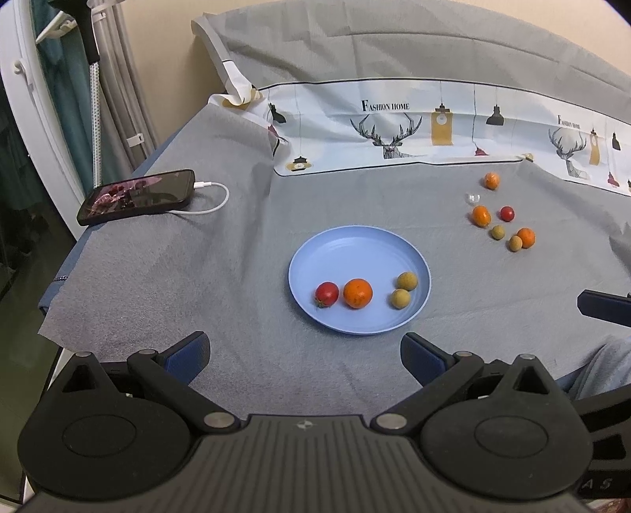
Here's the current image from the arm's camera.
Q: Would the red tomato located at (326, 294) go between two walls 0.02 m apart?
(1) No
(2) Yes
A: 1
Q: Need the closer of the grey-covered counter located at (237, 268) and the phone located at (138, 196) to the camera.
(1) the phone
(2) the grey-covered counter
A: 1
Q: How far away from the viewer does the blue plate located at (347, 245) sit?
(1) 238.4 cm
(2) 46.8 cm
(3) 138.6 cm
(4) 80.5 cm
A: 2
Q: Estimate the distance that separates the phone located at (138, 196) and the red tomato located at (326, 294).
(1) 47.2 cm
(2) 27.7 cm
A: 2
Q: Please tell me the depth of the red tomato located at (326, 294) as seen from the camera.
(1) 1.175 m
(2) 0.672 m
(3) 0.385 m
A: 3
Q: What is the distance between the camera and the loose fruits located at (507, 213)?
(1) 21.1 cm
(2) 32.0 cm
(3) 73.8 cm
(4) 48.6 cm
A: 4
